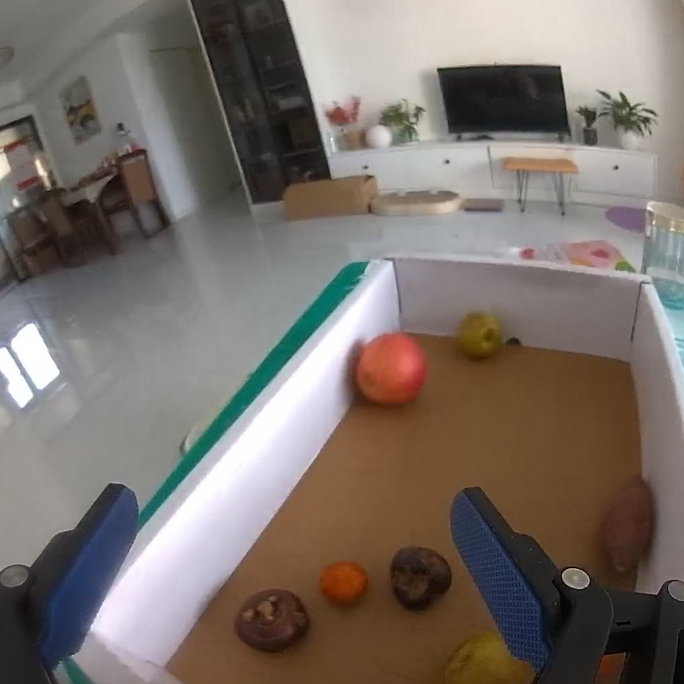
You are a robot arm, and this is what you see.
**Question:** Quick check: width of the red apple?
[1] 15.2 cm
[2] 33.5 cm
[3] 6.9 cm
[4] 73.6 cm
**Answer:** [3] 6.9 cm

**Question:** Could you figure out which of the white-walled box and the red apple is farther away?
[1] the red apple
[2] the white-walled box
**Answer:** [1] the red apple

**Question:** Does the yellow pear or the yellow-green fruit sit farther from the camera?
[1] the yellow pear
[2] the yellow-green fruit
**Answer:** [2] the yellow-green fruit

